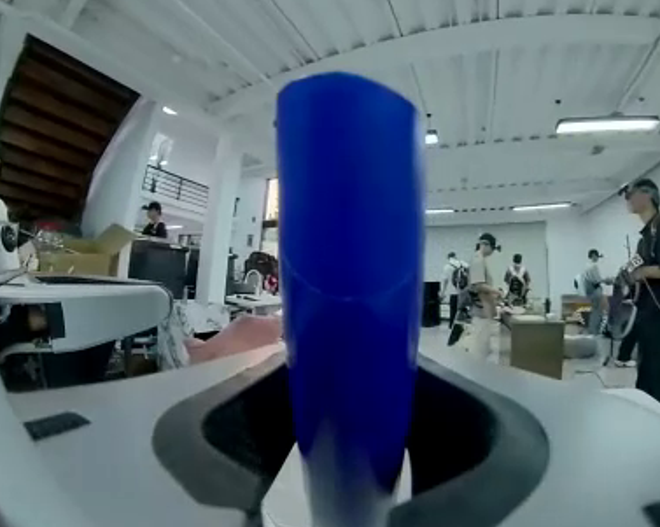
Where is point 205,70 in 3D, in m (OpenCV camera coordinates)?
(-1.240, -1.777, 2.017)

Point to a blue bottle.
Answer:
(351, 307)

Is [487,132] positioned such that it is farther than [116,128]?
Yes

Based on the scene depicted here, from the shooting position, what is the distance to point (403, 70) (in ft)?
6.15

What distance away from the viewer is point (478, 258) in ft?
8.59

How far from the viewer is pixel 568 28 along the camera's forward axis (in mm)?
932

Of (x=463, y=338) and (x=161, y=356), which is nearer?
(x=161, y=356)

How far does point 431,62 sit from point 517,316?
250.7 centimetres

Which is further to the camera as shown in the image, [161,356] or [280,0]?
[161,356]

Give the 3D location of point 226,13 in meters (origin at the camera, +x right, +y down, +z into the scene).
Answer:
(-0.818, -1.784, 1.374)

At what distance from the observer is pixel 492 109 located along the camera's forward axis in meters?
2.17

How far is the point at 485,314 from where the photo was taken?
2469 mm

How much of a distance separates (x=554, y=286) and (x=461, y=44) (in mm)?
5052

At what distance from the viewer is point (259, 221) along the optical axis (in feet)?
18.69

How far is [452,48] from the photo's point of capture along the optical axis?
1357mm

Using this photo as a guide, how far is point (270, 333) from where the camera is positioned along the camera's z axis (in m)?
1.78

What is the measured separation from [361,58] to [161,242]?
249.2 cm

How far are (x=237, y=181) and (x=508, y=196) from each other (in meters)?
4.56
